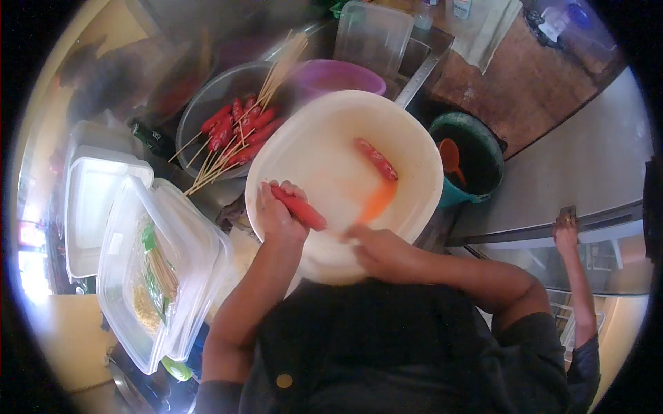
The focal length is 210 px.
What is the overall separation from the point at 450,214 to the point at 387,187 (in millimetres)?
986

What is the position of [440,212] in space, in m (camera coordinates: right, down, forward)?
(0.658, 0.019, 1.230)

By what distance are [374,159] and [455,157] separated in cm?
79.3

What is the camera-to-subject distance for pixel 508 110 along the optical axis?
681 mm

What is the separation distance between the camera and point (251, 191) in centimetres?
34.7

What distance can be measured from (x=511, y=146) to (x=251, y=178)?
1.24 m

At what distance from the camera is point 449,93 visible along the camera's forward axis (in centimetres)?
84.1

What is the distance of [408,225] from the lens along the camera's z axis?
36.6 cm

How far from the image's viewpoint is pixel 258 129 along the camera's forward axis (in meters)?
0.43

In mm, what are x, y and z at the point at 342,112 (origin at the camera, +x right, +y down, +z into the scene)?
(12, -192, 390)

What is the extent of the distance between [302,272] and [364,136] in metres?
0.30

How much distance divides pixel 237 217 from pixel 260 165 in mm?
161

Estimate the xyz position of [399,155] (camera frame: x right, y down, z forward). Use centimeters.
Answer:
(13.2, -11.3, 42.3)

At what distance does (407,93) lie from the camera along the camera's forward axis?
1.616 ft

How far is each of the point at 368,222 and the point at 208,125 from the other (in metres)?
0.46

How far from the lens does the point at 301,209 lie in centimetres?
32.2

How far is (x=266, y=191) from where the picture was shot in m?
0.34

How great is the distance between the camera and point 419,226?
0.35 meters
